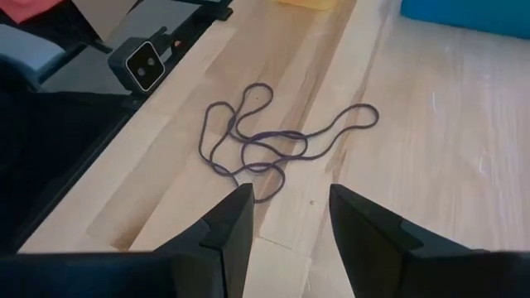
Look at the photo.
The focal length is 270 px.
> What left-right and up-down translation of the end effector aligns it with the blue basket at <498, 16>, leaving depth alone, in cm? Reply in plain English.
Translate 25.4 centimeters right and 9.2 centimeters up.
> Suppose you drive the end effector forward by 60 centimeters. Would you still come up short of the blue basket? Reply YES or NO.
NO.
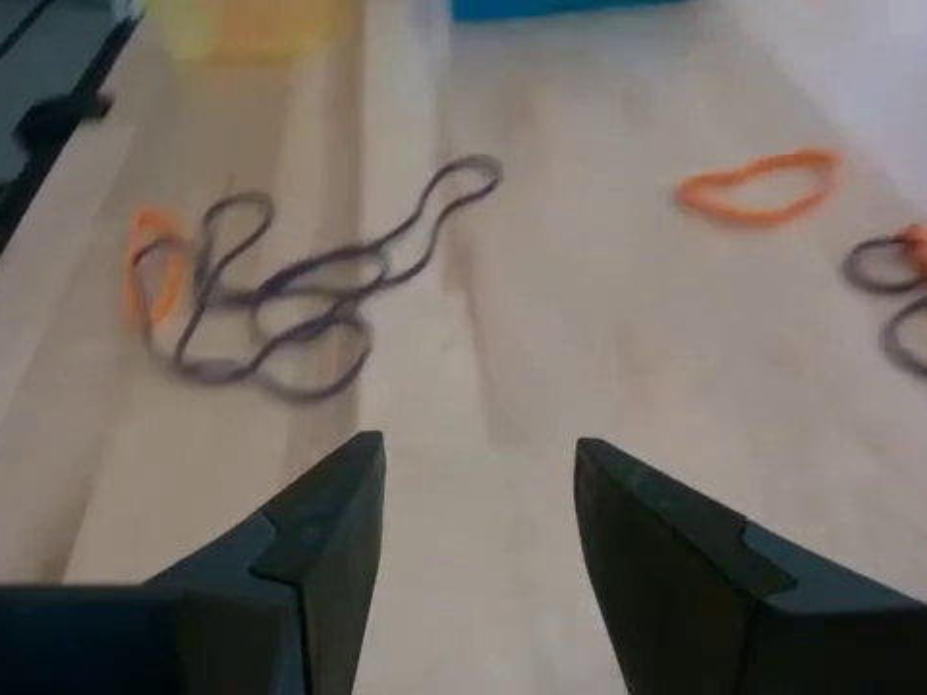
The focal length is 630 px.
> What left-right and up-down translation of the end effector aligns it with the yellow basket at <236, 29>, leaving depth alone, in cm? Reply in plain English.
Translate 13.6 centimeters left and 10.9 centimeters up.
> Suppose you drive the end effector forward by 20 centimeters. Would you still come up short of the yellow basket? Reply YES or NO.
YES.
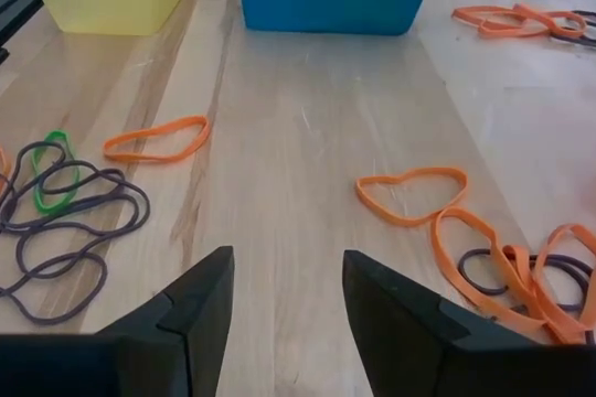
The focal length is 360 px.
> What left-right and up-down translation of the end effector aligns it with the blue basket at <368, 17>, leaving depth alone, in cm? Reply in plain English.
Translate 9.5 centimeters right and 10.0 centimeters up.
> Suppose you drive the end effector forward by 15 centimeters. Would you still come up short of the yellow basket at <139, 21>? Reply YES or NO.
YES.
